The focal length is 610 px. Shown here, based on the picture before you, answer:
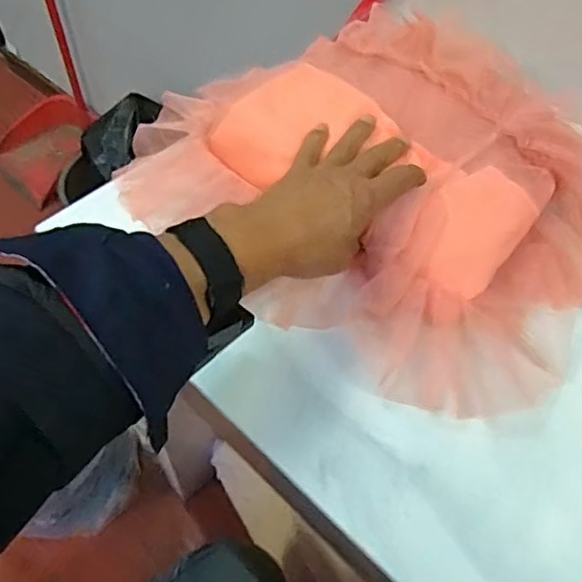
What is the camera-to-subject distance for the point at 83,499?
3.409ft

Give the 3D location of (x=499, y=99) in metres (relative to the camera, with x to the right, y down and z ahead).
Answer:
(0.187, -0.172, 0.537)

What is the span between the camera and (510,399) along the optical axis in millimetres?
456

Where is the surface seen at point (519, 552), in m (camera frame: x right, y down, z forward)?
(0.150, 0.171, 0.403)

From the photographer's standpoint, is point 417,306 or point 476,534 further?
point 417,306

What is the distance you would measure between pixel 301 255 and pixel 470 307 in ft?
0.49

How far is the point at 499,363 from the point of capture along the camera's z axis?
46.4 cm

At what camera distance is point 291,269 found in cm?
41.7

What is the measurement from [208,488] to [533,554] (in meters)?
0.84

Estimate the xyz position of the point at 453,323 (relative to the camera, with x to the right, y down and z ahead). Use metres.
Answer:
(0.125, 0.025, 0.466)

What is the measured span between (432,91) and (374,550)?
1.247ft

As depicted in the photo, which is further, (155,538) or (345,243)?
(155,538)

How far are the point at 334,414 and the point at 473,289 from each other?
149mm

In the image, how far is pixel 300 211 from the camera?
42.9cm

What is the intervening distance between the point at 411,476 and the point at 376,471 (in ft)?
0.08

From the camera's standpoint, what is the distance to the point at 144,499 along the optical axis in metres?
1.11

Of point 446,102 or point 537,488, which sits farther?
point 446,102

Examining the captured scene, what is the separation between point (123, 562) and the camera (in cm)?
107.8

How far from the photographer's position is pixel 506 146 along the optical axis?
521mm

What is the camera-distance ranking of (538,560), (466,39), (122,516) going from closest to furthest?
(538,560) < (466,39) < (122,516)

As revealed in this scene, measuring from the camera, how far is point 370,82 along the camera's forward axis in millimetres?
543

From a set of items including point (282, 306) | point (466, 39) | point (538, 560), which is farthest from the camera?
point (466, 39)

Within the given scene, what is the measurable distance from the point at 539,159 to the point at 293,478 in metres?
0.34
